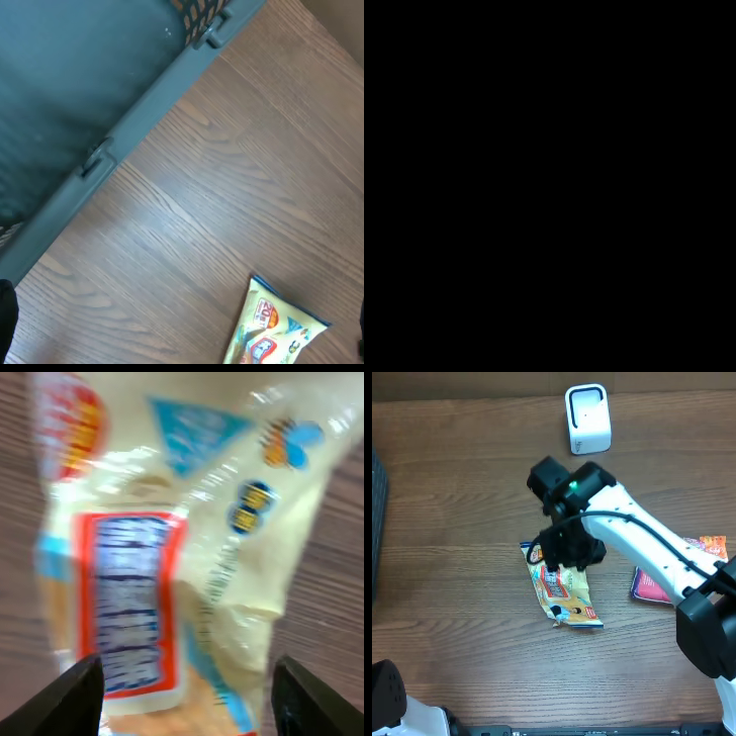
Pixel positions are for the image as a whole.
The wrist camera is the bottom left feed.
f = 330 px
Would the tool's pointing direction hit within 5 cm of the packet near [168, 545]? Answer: Yes
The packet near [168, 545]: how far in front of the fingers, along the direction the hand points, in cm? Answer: 4.9 cm
